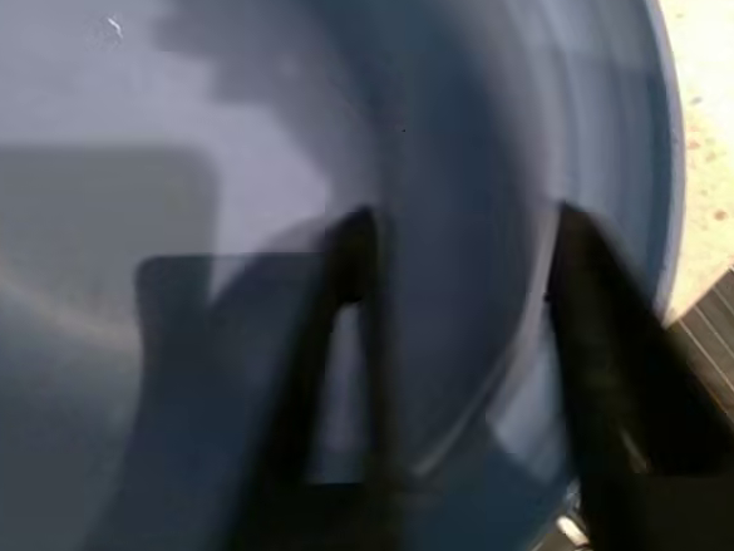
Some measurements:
Under 0.3 m from the camera, pixel (234, 234)? (yes/no)
Yes
If I'm looking through this camera, how far away is pixel (221, 112) in m? No need to be exact.
0.17
What's the distance from my viewpoint to pixel (181, 104) in m? No need to be exact.
0.17
At what distance from the camera does pixel (218, 134) appear in m? No need to be exact.
0.17
What's the distance to pixel (183, 222) from the camera position in m? No need to be exact.
0.17
Say the depth of pixel (718, 156). Measure in m. No need to be exact.
0.19
